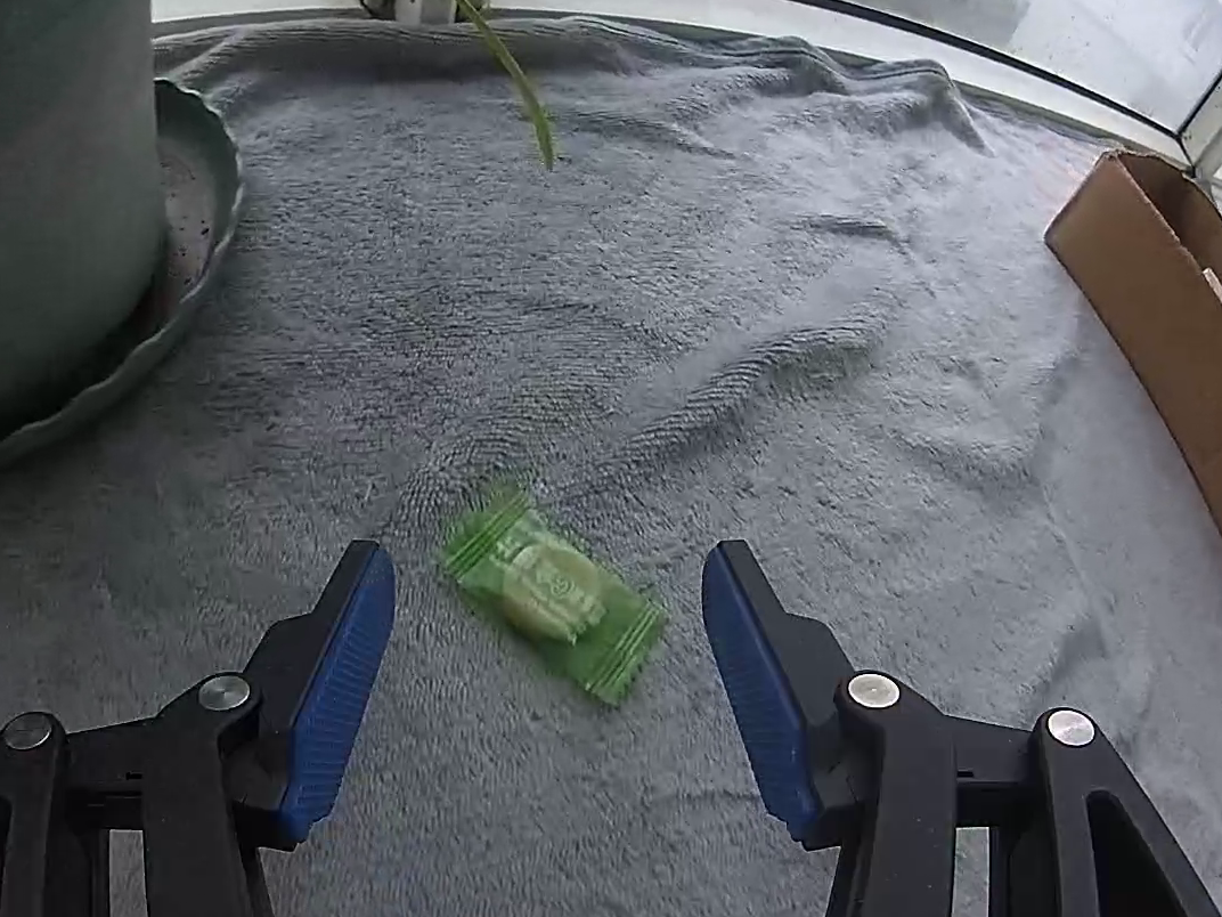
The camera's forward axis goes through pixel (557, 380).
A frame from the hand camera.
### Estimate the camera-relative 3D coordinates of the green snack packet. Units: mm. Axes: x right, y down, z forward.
9, 52, 137

